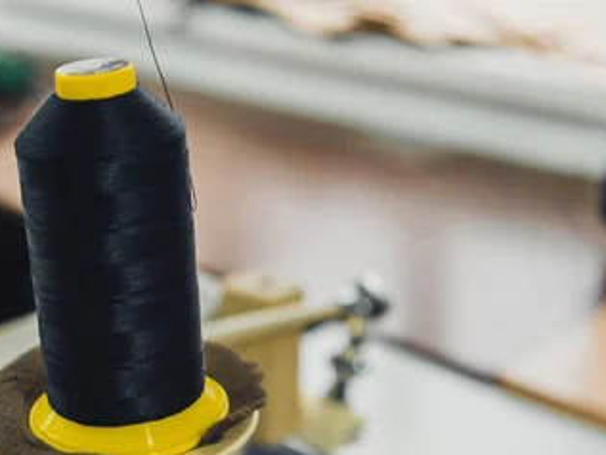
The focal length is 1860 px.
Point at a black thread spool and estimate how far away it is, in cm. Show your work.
Position in the image: (111, 251)
Edges: (96, 60), (130, 423)
Apparent size = √((130 - 96)² + (423 - 60)²) = 365 px
True size ≈ 15.9 cm
Depth = focal length · true size / apparent size = 1860 · 15.9 / 365 = 81.0 cm
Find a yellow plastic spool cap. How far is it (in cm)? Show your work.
Position in the image: (132, 434)
Edges: (37, 436), (226, 413)
Apparent size = √((226 - 37)² + (436 - 413)²) = 190 px
True size ≈ 8.6 cm
Depth = focal length · true size / apparent size = 1860 · 8.6 / 190 = 84.2 cm
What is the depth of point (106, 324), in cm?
82.0
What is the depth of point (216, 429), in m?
0.833
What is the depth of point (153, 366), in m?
0.829
